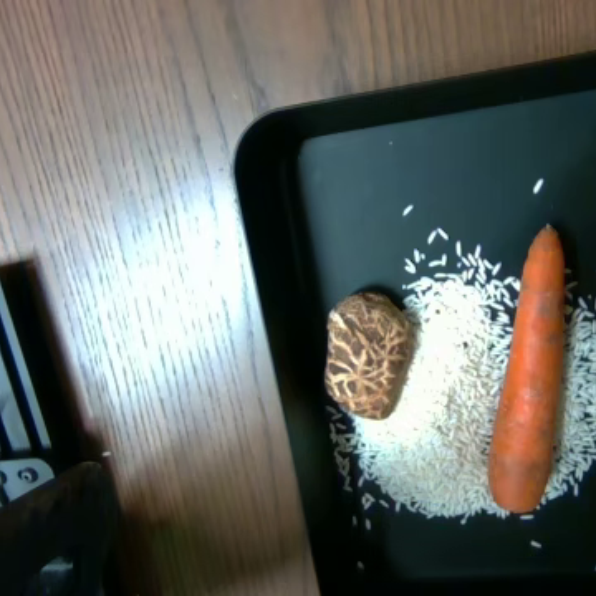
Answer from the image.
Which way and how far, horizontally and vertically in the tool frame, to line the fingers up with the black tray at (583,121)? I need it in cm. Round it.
Right by 10 cm, up by 4 cm
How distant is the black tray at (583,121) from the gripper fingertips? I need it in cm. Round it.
21 cm
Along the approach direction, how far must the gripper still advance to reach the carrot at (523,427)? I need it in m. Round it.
0.13 m
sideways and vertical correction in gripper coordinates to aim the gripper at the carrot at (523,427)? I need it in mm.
Right by 73 mm, down by 91 mm
